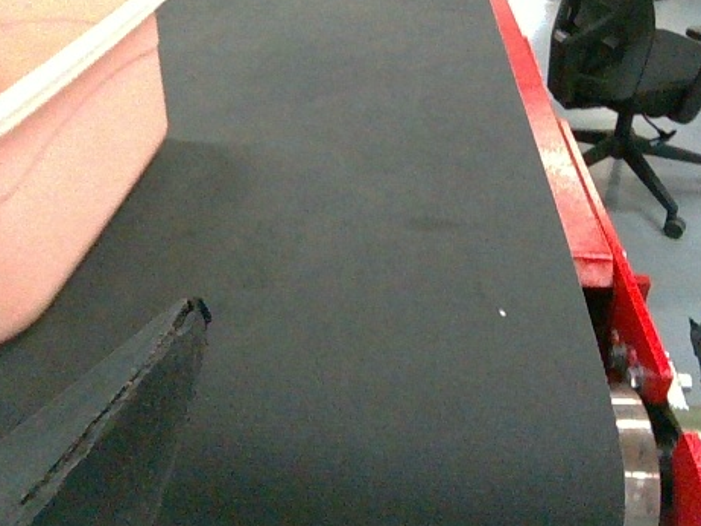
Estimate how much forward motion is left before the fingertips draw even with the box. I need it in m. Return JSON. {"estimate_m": 0.189}
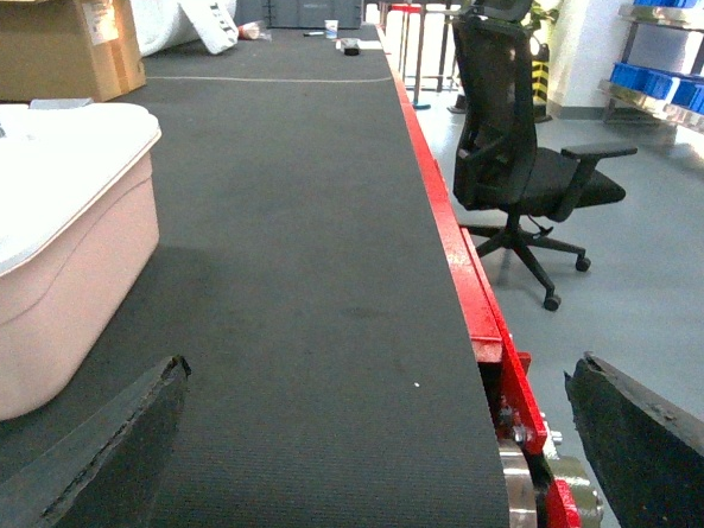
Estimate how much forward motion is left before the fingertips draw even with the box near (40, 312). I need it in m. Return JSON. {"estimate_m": 0.182}
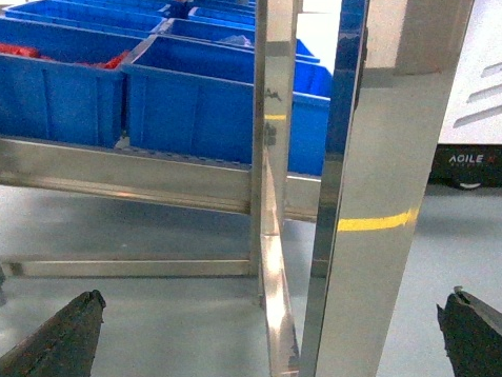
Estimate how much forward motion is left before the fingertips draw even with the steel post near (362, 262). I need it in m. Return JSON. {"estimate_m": 0.092}
